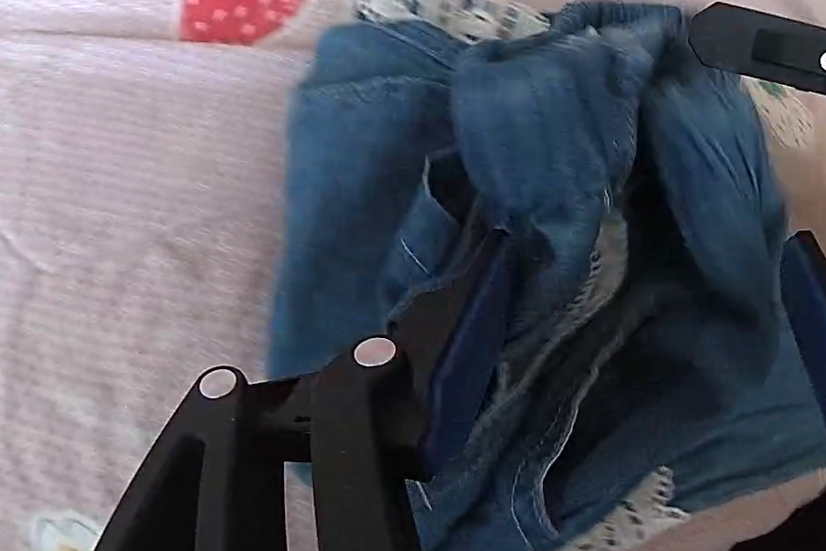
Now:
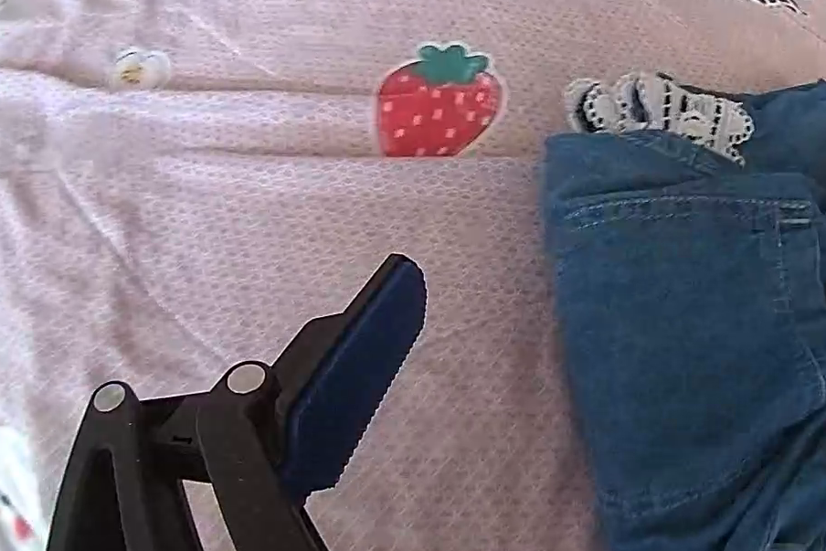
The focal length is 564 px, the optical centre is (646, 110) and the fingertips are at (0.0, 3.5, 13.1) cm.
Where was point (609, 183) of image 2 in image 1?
[352, 70]
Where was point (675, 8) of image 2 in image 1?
out of view
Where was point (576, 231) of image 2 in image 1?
[308, 116]
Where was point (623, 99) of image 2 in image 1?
out of view
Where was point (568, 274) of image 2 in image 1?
[293, 159]
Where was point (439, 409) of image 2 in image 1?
[173, 298]
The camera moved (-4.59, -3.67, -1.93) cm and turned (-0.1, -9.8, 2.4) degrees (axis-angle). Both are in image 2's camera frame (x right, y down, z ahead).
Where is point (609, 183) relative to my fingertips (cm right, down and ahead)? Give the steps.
In image 1: (352, 70)
Lens distortion: too large to triangulate
Depth ≈ 19.8 cm
Right of the camera = (x - centre x) · depth / focal length = (609 - 646) · 19.8 / 564 = -1.3 cm
Down from the camera = (y - centre y) · depth / focal length = (183 - 110) · 19.8 / 564 = 2.6 cm
From the fingertips = (right, down, depth) - fingertips = (-1.3, 2.6, 19.8) - (0.0, 3.5, 13.1) = (-1.3, -0.9, 6.7) cm
Between the fingers? no
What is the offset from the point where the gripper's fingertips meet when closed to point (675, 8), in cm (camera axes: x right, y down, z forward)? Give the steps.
In image 1: out of view, so can't triangulate
Depth ≈ 34.4 cm
Right of the camera = (x - centre x) · depth / focal length = (675 - 646) · 34.4 / 564 = 1.8 cm
Down from the camera = (y - centre y) · depth / focal length = (8 - 110) · 34.4 / 564 = -6.2 cm
From the fingertips = (right, down, depth) - fingertips = (1.8, -6.2, 34.4) - (0.0, 3.5, 13.1) = (1.8, -9.7, 21.3) cm
Between the fingers? no
